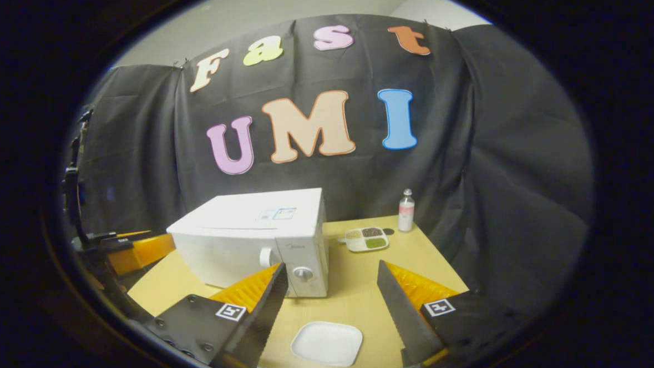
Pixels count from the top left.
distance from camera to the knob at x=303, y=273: 0.32 m
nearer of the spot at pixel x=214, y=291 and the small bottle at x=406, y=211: the spot at pixel x=214, y=291
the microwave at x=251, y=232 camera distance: 0.33 m
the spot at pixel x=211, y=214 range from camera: 0.43 m
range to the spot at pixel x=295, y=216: 0.38 m
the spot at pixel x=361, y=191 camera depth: 0.76 m
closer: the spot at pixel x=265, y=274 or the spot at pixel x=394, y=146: the spot at pixel x=265, y=274
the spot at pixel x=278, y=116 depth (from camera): 0.68 m
